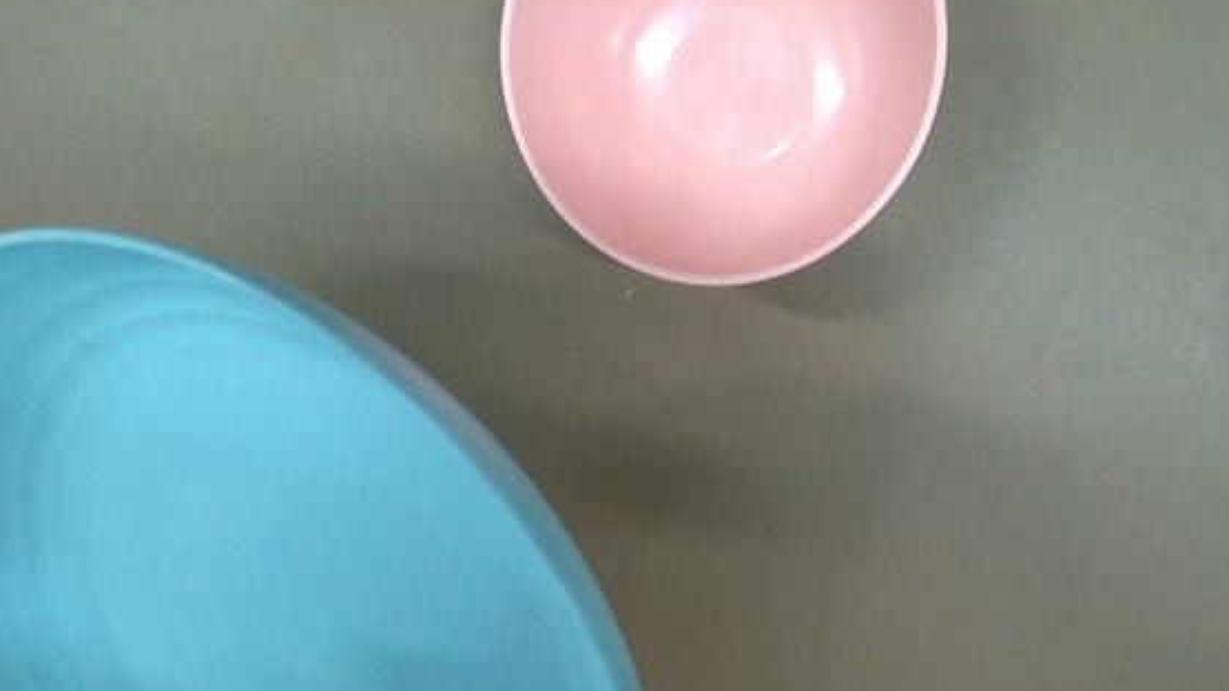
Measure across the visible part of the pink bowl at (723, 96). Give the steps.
Real size ≈ 13.0 cm
Opposite edges: (508, 110), (935, 110)
Size in pixels = 935 − 508 = 427 px
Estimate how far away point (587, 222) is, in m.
0.273
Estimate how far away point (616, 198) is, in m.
0.290
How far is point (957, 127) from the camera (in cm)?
30.2
